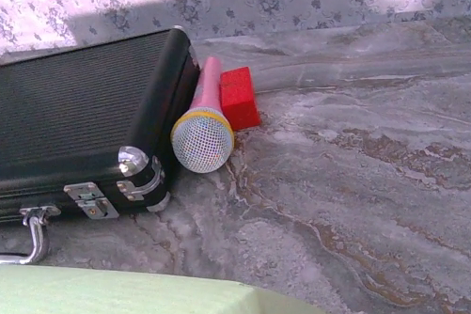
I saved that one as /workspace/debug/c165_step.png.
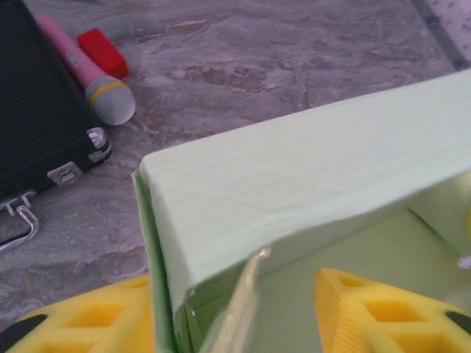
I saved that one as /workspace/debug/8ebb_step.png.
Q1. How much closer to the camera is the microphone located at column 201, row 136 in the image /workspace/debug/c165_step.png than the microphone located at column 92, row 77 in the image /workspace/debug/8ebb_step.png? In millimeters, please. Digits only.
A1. 46

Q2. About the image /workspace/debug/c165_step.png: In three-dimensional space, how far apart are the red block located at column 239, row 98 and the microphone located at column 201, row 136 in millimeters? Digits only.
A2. 70

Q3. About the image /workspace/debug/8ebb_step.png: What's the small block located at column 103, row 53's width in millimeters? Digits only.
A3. 33

